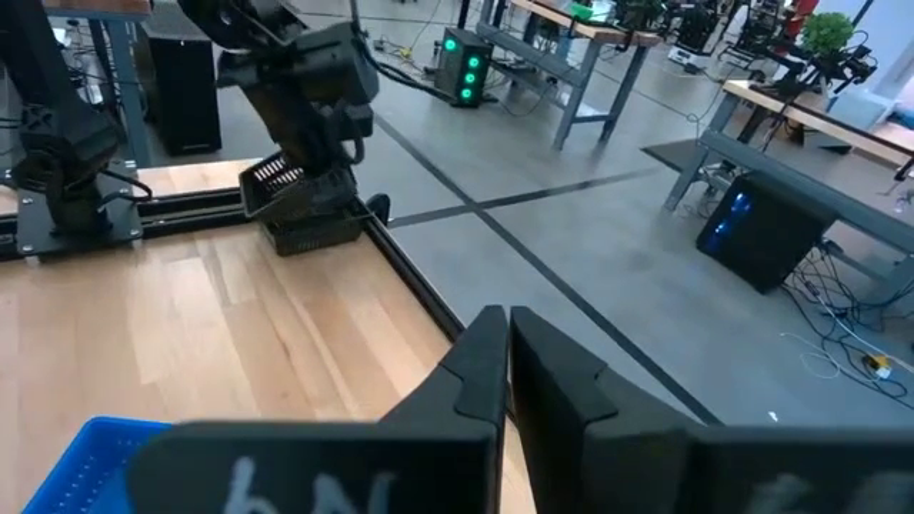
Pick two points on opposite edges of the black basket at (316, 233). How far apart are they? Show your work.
True size ≈ 13.4 cm
Edges: (271, 240), (360, 227)
Size in pixels = √((360 − 271)² + (240 − 227)²) = 90 px
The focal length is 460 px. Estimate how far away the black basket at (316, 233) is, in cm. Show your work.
Depth = focal length × true size / size in pixels = 460 × 13.4 / 90 = 68.5 cm
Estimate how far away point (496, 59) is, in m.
4.086
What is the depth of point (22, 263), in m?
0.557
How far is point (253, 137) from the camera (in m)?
2.633
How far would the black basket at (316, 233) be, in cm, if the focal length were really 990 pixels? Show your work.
Depth = focal length × true size / size in pixels = 990 × 13.4 / 90 = 147.4 cm
